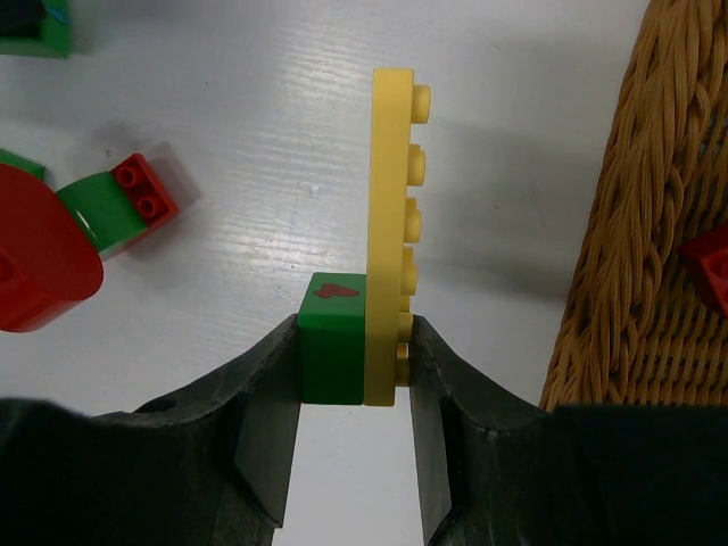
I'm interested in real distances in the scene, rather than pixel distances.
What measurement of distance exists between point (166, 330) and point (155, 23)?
6.11 inches

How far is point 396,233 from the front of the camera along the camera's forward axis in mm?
116

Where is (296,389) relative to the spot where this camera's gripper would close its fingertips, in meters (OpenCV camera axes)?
(-0.016, 0.015, -0.023)

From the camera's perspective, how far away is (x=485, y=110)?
7.74 inches

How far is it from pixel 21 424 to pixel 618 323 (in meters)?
0.165

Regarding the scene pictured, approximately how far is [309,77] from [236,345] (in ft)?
0.473

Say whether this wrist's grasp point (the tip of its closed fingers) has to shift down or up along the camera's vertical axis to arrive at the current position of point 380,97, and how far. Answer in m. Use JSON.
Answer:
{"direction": "up", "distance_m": 0.059}

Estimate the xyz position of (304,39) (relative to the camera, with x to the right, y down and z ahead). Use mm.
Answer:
(-30, -103, 197)

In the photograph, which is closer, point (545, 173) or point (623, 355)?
point (623, 355)

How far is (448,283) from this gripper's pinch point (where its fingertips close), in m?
0.085

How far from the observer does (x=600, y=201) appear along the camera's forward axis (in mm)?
199

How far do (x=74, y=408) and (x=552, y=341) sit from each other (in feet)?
0.936

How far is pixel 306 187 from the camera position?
216 mm

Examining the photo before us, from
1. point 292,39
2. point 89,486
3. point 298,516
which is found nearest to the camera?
point 89,486

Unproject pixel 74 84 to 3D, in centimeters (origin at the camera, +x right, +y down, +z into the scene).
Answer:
(-14.5, -9.1, 21.5)

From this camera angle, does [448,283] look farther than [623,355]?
Yes

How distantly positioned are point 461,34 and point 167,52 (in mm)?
134

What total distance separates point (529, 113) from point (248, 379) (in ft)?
0.549

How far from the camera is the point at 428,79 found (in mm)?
196

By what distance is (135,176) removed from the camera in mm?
203

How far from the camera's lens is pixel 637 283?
0.149m

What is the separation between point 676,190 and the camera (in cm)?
14.2

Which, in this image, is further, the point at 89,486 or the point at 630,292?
the point at 630,292

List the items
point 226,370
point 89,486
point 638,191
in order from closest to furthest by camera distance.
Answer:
point 89,486 < point 226,370 < point 638,191

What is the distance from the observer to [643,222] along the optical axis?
0.144 m

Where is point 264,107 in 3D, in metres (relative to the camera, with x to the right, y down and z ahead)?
(-0.051, -0.076, 0.208)

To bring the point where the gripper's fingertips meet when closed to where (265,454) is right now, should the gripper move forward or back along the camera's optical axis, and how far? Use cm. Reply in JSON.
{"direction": "back", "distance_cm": 5.8}
